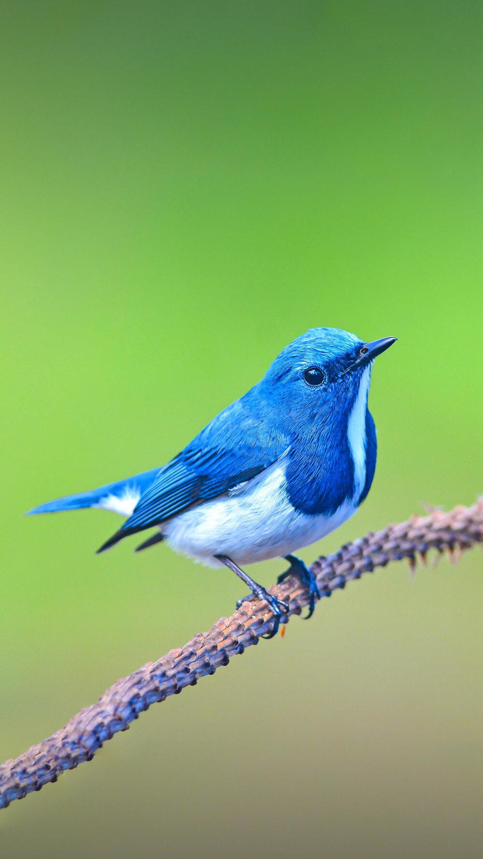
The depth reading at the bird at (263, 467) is 317 mm.
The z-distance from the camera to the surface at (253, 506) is 319 mm.
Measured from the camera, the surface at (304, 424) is 314 mm away.
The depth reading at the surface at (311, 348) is 303 mm.
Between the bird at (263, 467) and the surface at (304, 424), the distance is 16 mm.
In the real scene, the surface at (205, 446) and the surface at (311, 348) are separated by 48 mm, point to point.
